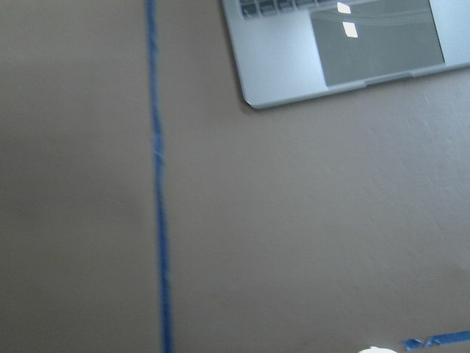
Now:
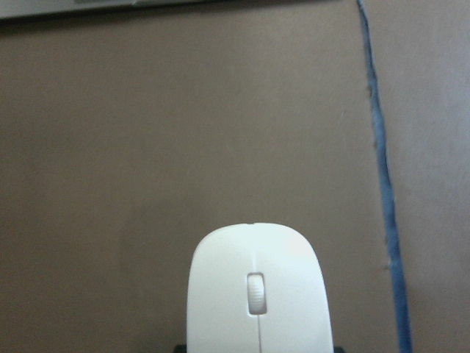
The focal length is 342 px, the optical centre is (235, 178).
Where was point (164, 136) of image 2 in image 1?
[387, 179]
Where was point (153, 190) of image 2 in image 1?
[384, 215]
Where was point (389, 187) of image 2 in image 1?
out of view
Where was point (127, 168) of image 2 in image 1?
[367, 201]
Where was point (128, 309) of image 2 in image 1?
[377, 288]
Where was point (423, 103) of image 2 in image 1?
out of view
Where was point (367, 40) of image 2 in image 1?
out of view
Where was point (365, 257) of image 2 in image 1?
out of view
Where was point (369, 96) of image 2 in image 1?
out of view
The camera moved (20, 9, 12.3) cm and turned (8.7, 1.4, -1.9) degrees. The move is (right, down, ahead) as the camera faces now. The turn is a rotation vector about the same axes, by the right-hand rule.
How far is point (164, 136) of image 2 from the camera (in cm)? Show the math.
Same point in image 1: (387, 179)
Lens distortion: small
Corrected for the turn = (387, 179) rotated by (-8.7, -1.4, 1.9) degrees = (378, 236)
Parallax in x = 378 - 164 = 214 px
Pixels from centre = 378 - 235 = 143 px
Depth = (focal length · move right - pixels from centre · move ahead) / parallax = (342 · 20 - 143 · 12.3) / 214 = (6840 - 1758.9) / 214 = 5081.1 / 214 = 23.7 cm
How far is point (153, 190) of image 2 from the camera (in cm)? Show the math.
Same point in image 1: (384, 215)
Lens distortion: small
Corrected for the turn = (384, 215) rotated by (-8.7, -1.4, 1.9) degrees = (376, 273)
Parallax in x = 376 - 153 = 223 px
Pixels from centre = 376 - 235 = 141 px
Depth = (focal length · move right - pixels from centre · move ahead) / parallax = (342 · 20 - 141 · 12.3) / 223 = (6840 - 1734.3) / 223 = 5105.7 / 223 = 22.9 cm
